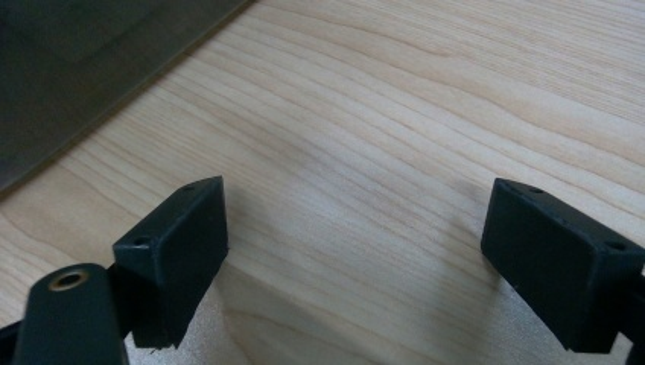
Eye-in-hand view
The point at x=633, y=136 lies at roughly 12.0 centimeters from the camera.
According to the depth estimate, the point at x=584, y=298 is 6.0 centimeters from the camera.
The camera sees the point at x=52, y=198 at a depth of 10.9 centimeters.
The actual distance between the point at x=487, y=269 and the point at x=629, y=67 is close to 11.4 centimeters.
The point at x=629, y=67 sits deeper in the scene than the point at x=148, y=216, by 6.8 centimeters.
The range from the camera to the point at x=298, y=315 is 9.2 centimeters.
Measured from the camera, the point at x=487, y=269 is 9.8 centimeters away.
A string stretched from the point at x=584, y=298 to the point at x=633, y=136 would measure 9.7 centimeters.
